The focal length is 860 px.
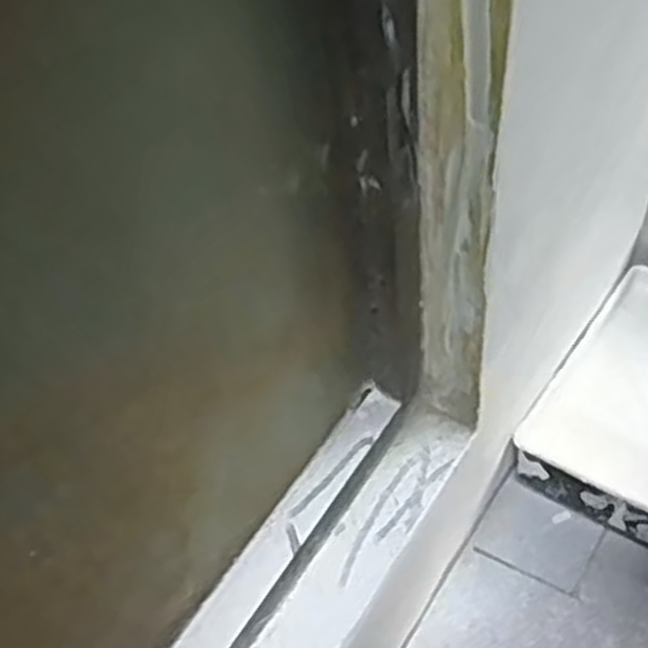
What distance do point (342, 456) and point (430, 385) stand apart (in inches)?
4.46

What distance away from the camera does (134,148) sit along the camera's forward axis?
1.455 feet

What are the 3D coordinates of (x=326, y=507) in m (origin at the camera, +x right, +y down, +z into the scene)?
(0.003, 0.153, 0.702)

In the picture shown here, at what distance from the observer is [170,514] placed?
1.833ft

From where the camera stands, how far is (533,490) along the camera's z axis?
97.5cm

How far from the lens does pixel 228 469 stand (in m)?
0.613

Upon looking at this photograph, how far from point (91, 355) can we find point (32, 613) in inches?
5.75

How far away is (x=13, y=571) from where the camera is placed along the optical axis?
1.450 feet

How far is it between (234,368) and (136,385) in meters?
0.093

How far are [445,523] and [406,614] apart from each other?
10.6cm

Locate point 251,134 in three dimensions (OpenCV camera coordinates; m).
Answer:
(-0.038, -0.100, 0.514)

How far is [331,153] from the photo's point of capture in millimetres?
567

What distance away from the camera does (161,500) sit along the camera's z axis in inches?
21.49

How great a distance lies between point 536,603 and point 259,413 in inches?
17.40

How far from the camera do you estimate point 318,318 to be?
0.645m

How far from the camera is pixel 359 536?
2.364 feet

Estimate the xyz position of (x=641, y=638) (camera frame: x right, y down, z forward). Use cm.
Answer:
(33.6, 33.2, 84.5)
